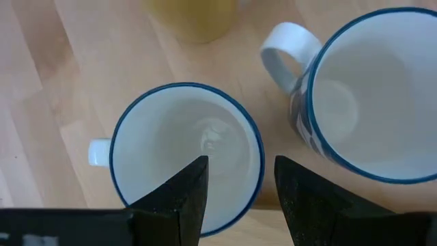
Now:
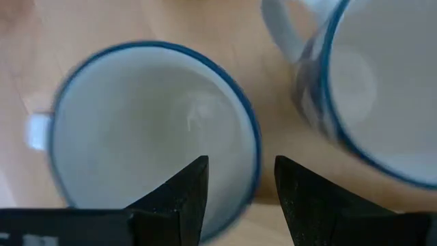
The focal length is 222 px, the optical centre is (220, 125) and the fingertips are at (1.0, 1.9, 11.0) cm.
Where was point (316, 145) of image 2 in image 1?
[311, 157]
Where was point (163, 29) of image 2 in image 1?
[181, 69]
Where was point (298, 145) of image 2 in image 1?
[296, 157]
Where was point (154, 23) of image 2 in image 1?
[173, 64]
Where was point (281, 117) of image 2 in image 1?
[281, 135]
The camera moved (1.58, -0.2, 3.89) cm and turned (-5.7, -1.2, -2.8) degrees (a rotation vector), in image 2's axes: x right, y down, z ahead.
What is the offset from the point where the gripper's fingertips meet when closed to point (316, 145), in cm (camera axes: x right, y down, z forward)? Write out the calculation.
Match in image 1: (311, 157)
Lens distortion: small
With the camera's turn undone = (311, 157) rotated by (5.7, 1.2, 2.8) degrees = (314, 139)
Parallax in y = 139 - 145 = -6 px, too small to triangulate
Depth ~ 18.5 cm
Right of the camera = (x - centre x) * depth / focal length = (316 - 220) * 18.5 / 222 = 8.0 cm
Down from the camera = (y - centre y) * depth / focal length = (145 - 125) * 18.5 / 222 = 1.7 cm
From the fingertips = (right, down, depth) - fingertips = (8.0, 1.7, 18.5) - (1.0, 1.9, 11.0) = (7.0, -0.2, 7.5) cm
Between the fingers? no
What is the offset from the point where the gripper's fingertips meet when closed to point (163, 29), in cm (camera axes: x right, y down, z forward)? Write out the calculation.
Match in image 1: (181, 69)
Lens distortion: small
With the camera's turn undone = (181, 69) rotated by (5.7, 1.2, 2.8) degrees = (188, 43)
Parallax in x = 188 - 163 = 25 px
Pixels from centre = 188 - 220 = -32 px
Depth = (focal length * move right - pixels from centre * move ahead) / parallax = (222 * 1.58 - (-32) * 3.89) / 25 = (350.76 - (-124.48)) / 25 = 475.24 / 25 = 19.0 cm
Right of the camera = (x - centre x) * depth / focal length = (163 - 220) * 19.0 / 222 = -4.9 cm
Down from the camera = (y - centre y) * depth / focal length = (29 - 125) * 19.0 / 222 = -8.2 cm
From the fingertips = (right, down, depth) - fingertips = (-4.9, -8.2, 19.0) - (1.0, 1.9, 11.0) = (-5.9, -10.1, 8.0) cm
Between the fingers? no
